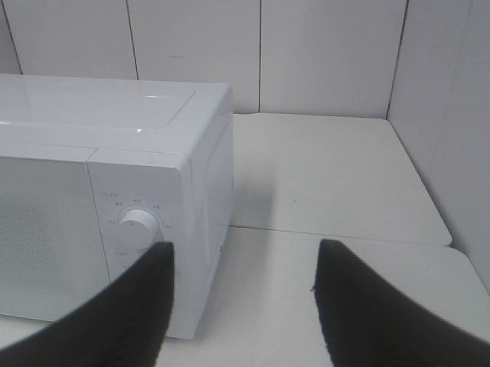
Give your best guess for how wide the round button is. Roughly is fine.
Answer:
I'd estimate 0.04 m.
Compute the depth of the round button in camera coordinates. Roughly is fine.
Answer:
The round button sits about 0.37 m away.
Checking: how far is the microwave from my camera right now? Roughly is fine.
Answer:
0.36 m or so.
